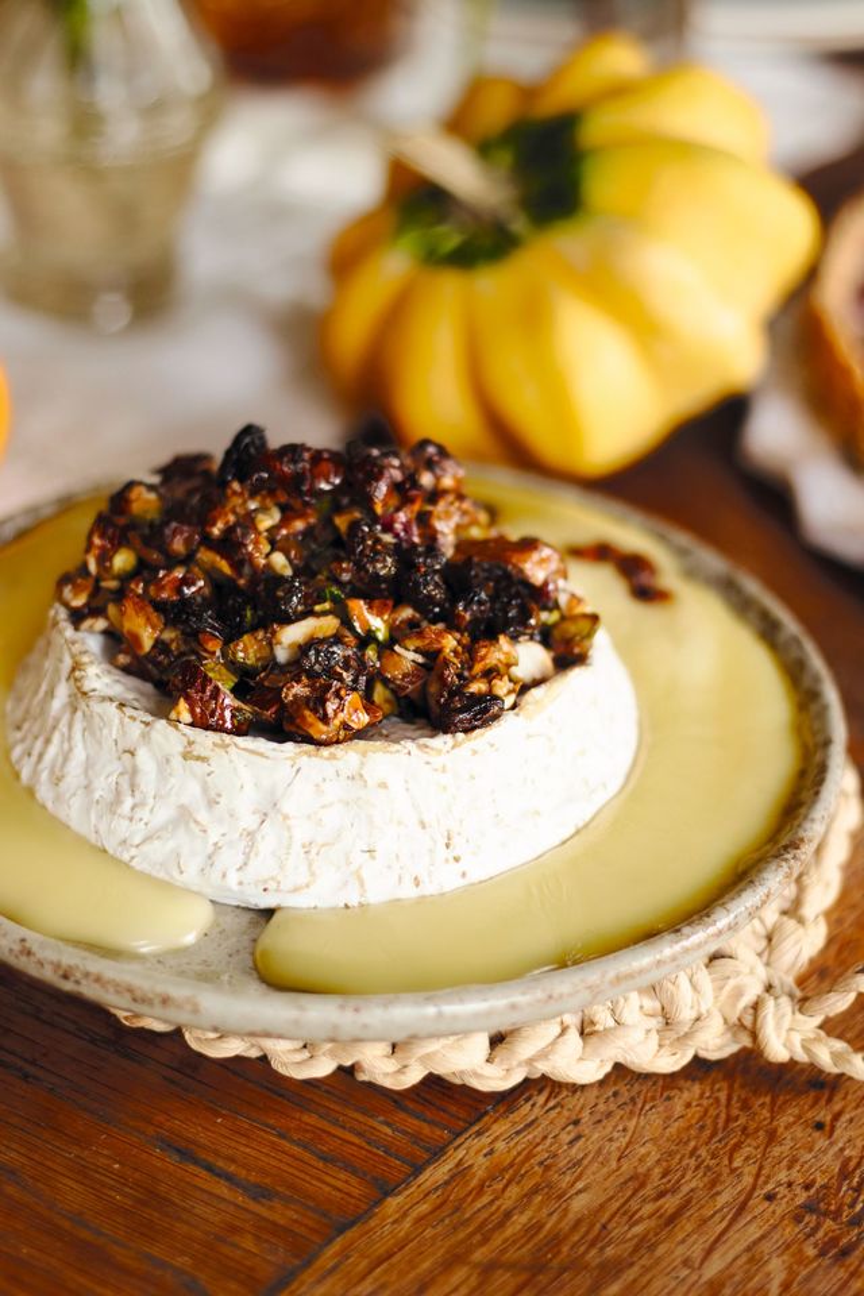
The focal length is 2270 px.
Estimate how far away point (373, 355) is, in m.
0.585
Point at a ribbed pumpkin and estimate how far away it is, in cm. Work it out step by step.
Position in the image: (574, 267)
Edges: (347, 397), (764, 154)
Size in pixels = √((764 − 347)² + (397 − 154)²) = 483 px
Real size ≈ 12.1 cm
Distance from the camera = focal length × real size ÷ size in pixels = 2270 × 12.1 ÷ 483 = 56.9 cm
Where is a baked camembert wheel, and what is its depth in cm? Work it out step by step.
Position in the image: (321, 681)
Edges: (24, 664), (635, 702)
Size in pixels = √((635 − 24)² + (702 − 664)²) = 612 px
Real size ≈ 10.7 cm
Distance from the camera = focal length × real size ÷ size in pixels = 2270 × 10.7 ÷ 612 = 39.7 cm
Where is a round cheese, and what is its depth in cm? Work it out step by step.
Position in the image: (311, 790)
Edges: (19, 774), (613, 795)
Size in pixels = √((613 − 19)² + (795 − 774)²) = 594 px
Real size ≈ 10.2 cm
Distance from the camera = focal length × real size ÷ size in pixels = 2270 × 10.2 ÷ 594 = 39.0 cm
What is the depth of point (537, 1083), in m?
0.400
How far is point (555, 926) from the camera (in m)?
0.384
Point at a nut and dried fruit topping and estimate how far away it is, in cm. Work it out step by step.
Position in the image: (324, 591)
Edges: (65, 575), (596, 620)
Size in pixels = √((596 − 65)² + (620 − 575)²) = 533 px
Real size ≈ 9.6 cm
Distance from the camera = focal length × real size ÷ size in pixels = 2270 × 9.6 ÷ 533 = 40.9 cm
